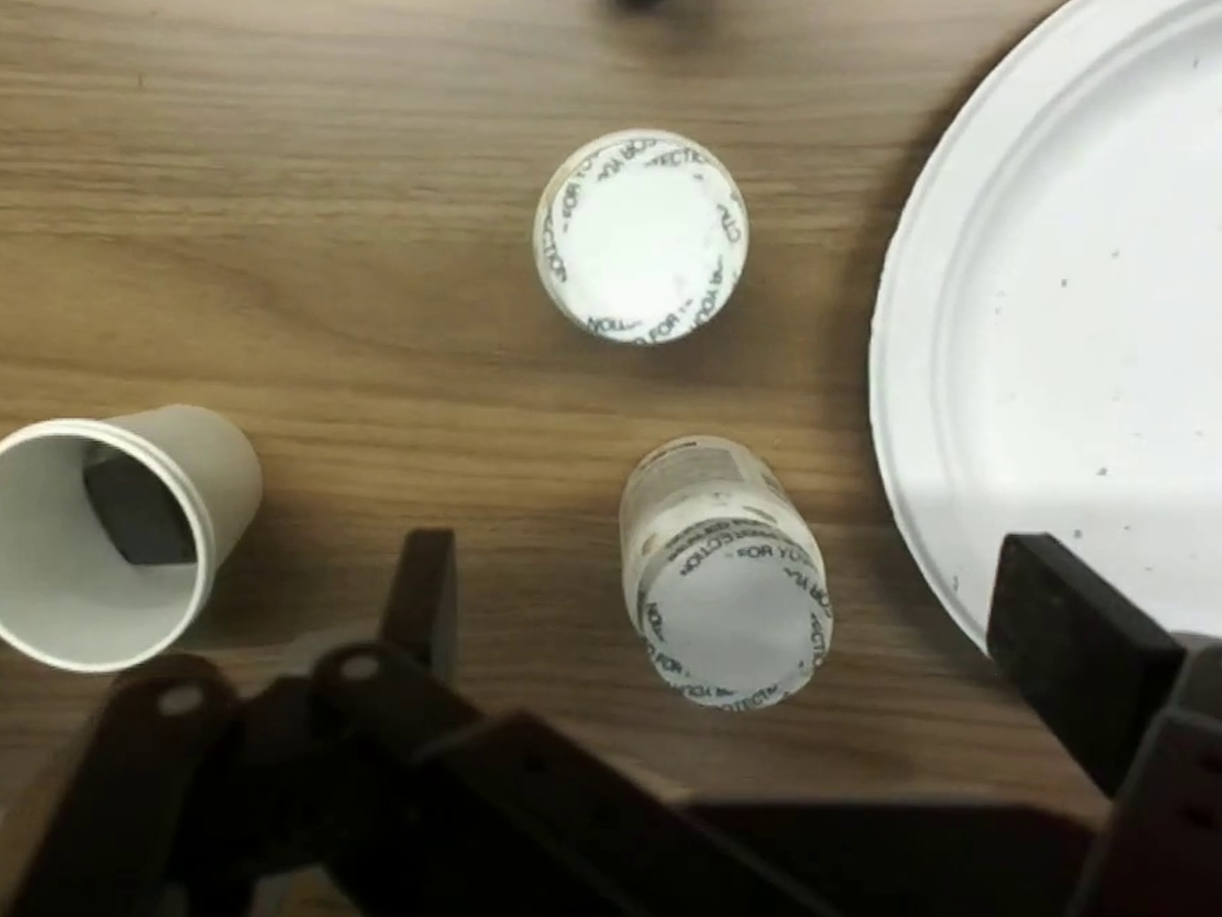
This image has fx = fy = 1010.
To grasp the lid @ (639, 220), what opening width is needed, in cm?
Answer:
I'd estimate 4.1cm.
